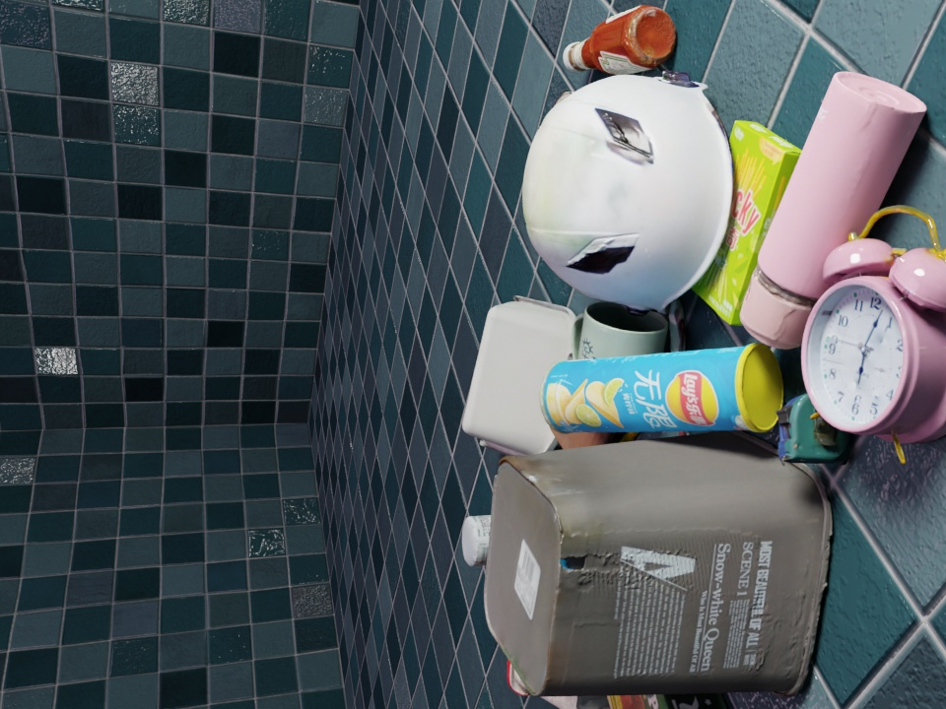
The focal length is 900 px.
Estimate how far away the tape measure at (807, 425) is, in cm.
66.1
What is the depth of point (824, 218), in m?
0.624
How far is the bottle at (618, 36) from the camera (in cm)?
97.9
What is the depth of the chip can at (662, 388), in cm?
77.8
